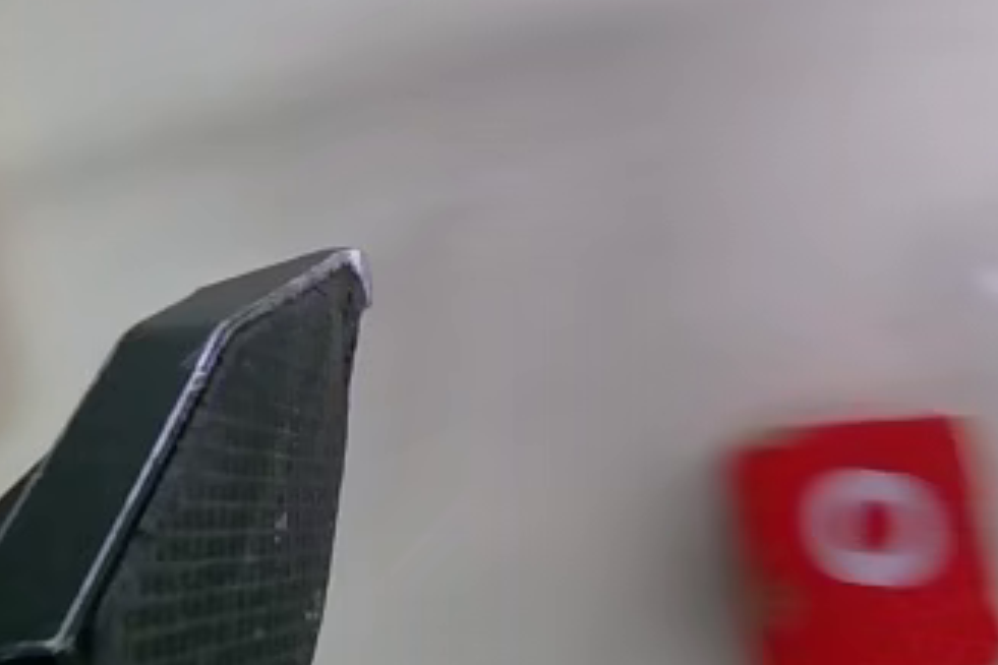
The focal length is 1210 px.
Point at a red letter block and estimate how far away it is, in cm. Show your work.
Pixel: (859, 510)
Opposite edges: (752, 576), (977, 533)
Size in the image = sqrt((977 - 752)**2 + (576 - 533)**2) = 229 px
Actual size ~ 2.5 cm
Distance = focal length * actual size / size in the image = 1210 * 2.5 / 229 = 13.2 cm
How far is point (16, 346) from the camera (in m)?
0.127
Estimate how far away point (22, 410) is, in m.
0.124
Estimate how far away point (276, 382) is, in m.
0.080
